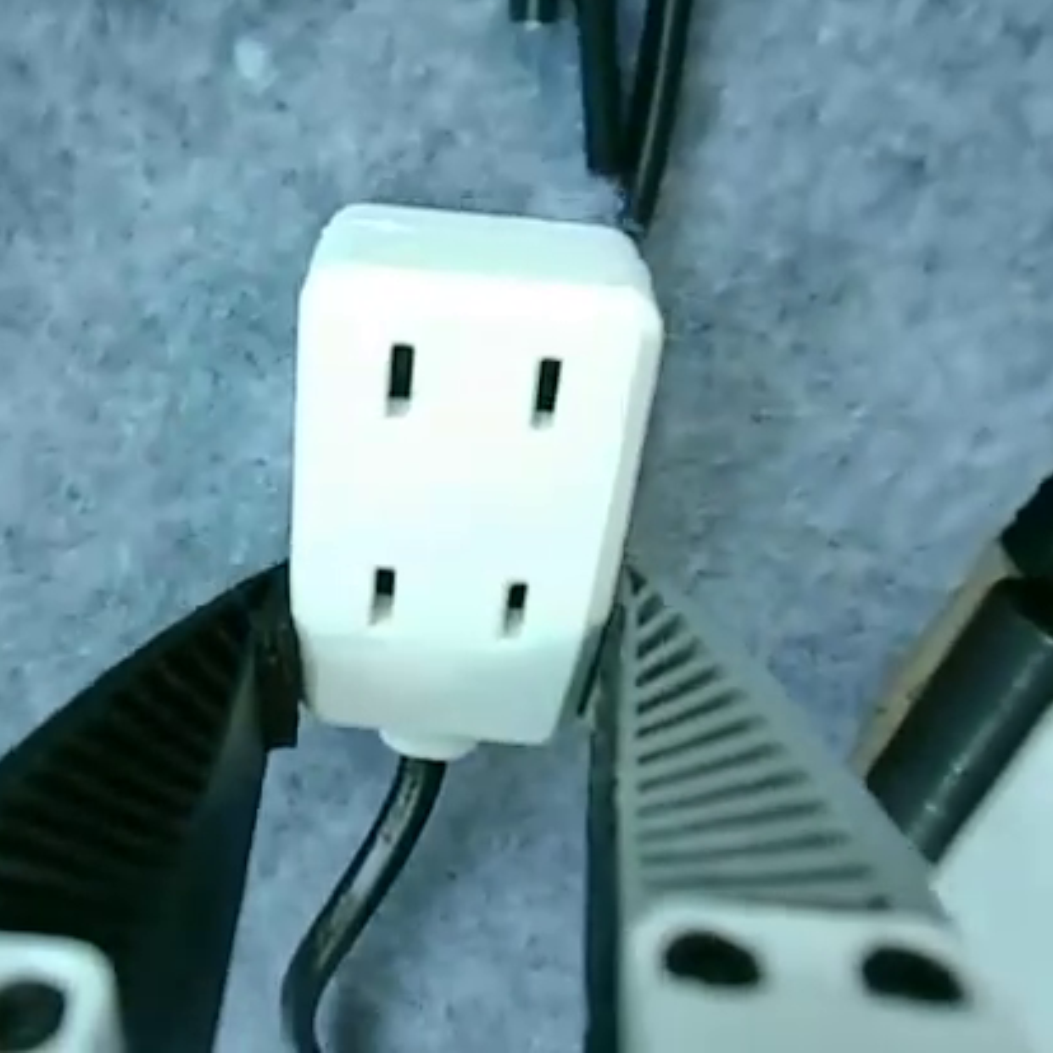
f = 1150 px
For my lab report, what is the width of the white outlet socket, in centimetres? Answer: 3.1
